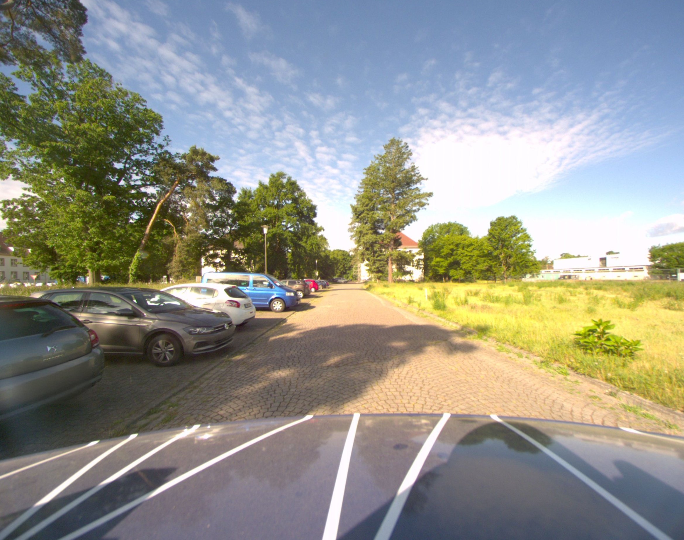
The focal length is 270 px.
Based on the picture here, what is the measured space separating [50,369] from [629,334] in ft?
37.3

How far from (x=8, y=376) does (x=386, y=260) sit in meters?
58.4

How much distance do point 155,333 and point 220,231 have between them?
164 ft

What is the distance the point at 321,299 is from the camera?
70.5 ft

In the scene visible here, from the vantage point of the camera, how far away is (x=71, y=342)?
343cm

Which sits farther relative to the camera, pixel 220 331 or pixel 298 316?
pixel 298 316

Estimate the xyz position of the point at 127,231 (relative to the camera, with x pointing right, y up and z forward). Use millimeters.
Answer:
(-27641, 4914, 36716)

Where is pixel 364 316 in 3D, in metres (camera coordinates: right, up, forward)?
(1.06, -2.05, 11.66)

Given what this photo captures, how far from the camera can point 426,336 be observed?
7.58 meters

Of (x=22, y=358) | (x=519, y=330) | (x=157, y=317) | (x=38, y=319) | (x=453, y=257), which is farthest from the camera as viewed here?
(x=453, y=257)

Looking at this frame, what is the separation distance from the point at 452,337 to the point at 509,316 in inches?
144

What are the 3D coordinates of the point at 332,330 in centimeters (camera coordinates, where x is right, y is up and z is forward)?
(-29, -199, 876)

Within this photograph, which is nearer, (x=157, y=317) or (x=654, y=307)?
(x=157, y=317)

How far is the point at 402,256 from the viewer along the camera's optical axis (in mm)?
48317

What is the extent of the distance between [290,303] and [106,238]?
3362 cm

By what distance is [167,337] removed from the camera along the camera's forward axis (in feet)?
16.2

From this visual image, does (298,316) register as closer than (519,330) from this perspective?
No

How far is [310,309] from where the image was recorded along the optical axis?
15.4 meters

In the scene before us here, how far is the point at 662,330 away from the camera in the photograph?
7.24 m

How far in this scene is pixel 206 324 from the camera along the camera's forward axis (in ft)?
18.7

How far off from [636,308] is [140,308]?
17.8 meters

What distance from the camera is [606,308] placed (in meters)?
11.5

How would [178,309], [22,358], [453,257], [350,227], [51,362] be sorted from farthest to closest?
1. [350,227]
2. [453,257]
3. [178,309]
4. [51,362]
5. [22,358]
